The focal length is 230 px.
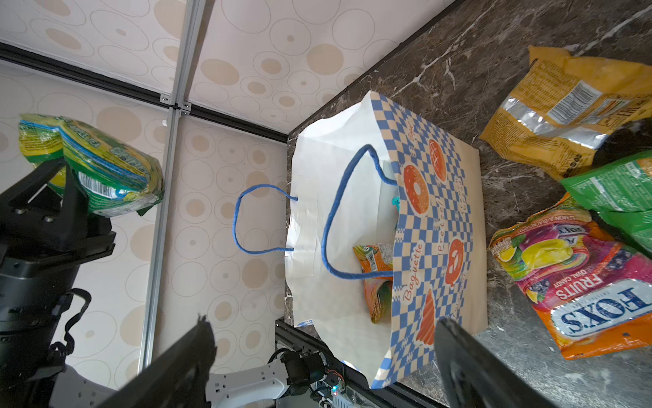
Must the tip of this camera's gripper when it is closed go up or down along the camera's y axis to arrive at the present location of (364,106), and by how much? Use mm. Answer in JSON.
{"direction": "up", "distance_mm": 149}

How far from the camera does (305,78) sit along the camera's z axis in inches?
28.19

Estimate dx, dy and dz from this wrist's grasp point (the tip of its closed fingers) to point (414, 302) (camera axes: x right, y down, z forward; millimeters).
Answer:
(83, 37, 118)

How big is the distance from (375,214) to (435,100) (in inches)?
10.06

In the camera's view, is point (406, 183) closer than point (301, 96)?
Yes

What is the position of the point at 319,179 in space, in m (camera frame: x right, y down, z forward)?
(-0.010, -0.035, 0.384)

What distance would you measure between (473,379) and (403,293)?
0.14 meters

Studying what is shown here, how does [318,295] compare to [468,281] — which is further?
[318,295]

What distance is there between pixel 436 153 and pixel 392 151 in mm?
96

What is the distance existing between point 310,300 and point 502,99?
0.44 meters

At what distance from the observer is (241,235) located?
2.901 ft

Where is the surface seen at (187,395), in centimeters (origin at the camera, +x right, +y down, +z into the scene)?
(-4.8, 6.2, 7.9)

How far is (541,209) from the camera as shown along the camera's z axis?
0.33 meters

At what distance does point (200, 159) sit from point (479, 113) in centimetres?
84.6

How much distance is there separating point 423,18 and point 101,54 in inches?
32.68

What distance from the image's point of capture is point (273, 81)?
0.73 meters

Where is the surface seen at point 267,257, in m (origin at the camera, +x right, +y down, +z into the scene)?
(-0.240, 0.214, 0.933)

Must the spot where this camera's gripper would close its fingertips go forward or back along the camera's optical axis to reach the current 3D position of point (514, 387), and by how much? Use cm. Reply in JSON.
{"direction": "back", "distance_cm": 3.4}

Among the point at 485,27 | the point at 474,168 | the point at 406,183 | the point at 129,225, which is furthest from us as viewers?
the point at 129,225

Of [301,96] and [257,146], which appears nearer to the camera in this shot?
[301,96]

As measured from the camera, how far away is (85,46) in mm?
586

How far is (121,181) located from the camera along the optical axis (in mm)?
230

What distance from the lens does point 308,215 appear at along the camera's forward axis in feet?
1.22

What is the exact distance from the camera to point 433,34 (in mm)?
494

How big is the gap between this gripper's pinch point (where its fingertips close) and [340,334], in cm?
24.3

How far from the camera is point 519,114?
309 mm

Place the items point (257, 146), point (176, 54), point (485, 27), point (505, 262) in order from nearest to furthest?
point (505, 262)
point (485, 27)
point (176, 54)
point (257, 146)
